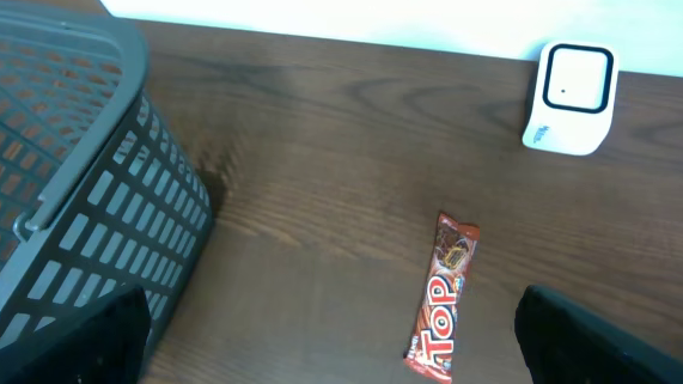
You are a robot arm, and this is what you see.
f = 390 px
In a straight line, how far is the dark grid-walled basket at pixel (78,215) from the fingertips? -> About 25.5 centimetres.
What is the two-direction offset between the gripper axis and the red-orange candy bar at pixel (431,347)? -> In the end effector's frame, pointing the fingers straight at the red-orange candy bar at pixel (431,347) calls for a shift of 10.9 centimetres to the right and 28.0 centimetres down.
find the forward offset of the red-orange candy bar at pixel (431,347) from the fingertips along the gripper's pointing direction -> 21.6 centimetres ahead.
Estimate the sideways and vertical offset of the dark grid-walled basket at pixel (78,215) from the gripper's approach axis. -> Move the gripper 18.0 centimetres to the left and 8.0 centimetres down.
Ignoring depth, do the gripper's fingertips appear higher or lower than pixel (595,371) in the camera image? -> In the camera image, the gripper's fingertips appear higher than pixel (595,371).
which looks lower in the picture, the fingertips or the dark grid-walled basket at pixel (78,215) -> The fingertips are lower in the picture.
